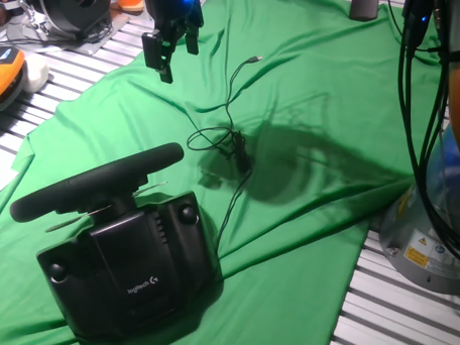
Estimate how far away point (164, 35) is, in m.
0.75
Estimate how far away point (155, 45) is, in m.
0.73
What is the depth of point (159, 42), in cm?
73.6
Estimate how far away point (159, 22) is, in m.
0.74
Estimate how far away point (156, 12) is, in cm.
72.5
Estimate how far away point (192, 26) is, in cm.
80.0
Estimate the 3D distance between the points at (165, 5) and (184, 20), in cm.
6.5
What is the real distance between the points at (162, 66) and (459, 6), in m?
0.45
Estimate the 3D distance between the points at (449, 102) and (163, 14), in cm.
43.9
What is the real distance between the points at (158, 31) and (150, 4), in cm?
4.2
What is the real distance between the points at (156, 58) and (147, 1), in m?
0.09
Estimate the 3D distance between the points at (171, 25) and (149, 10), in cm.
4.2
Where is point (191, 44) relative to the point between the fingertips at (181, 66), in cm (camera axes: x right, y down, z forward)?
1.7, -4.1, 1.2
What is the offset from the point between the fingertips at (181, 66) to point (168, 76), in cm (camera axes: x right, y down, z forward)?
-1.5, 2.6, -4.3
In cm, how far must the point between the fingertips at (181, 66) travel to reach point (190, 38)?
5.3
